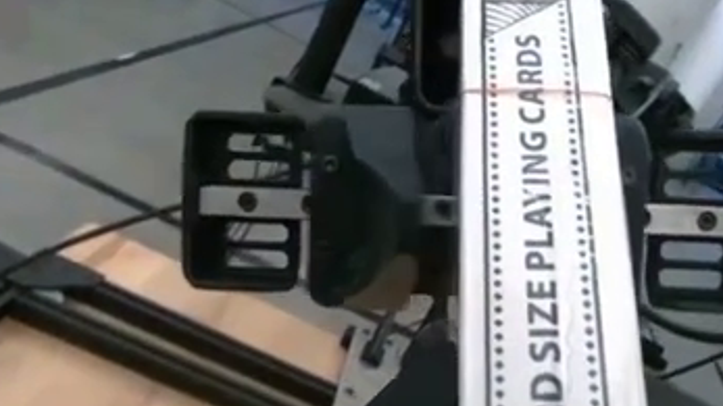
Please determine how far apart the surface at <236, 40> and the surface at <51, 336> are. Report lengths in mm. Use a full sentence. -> From the surface at <236, 40> to the surface at <51, 336> it is 4242 millimetres.
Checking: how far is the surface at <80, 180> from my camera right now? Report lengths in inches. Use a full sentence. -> The distance between the lens and the surface at <80, 180> is 96 inches.
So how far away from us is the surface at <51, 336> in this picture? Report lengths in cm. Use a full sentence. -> The surface at <51, 336> has a depth from the camera of 58 centimetres.
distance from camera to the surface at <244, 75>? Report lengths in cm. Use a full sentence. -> The camera sees the surface at <244, 75> at a depth of 410 centimetres.
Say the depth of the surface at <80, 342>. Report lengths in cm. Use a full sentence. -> In camera coordinates, the surface at <80, 342> has a depth of 58 centimetres.
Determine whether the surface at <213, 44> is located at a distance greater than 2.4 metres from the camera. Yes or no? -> yes
